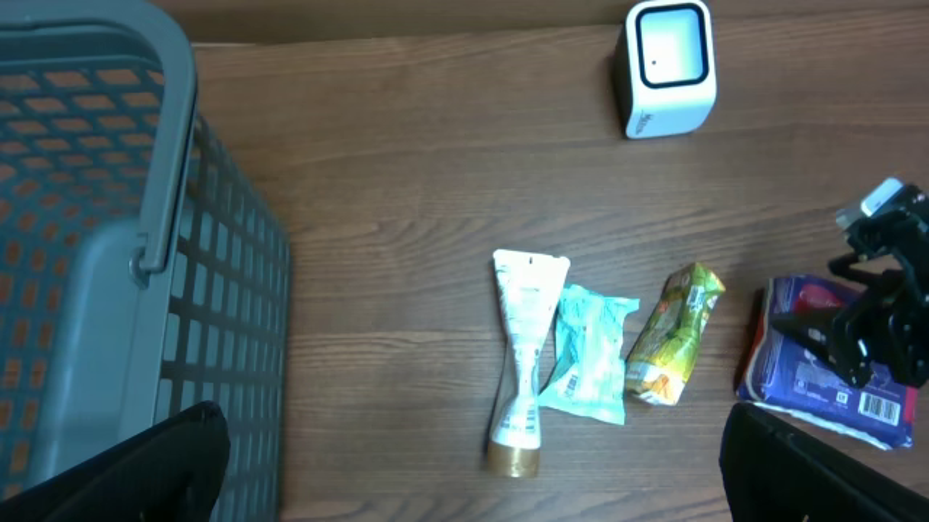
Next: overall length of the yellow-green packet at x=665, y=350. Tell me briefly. Estimated 5.3 inches.
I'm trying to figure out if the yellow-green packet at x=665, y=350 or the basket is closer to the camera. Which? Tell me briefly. The basket.
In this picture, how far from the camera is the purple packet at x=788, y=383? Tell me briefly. Looks like 16.3 inches.
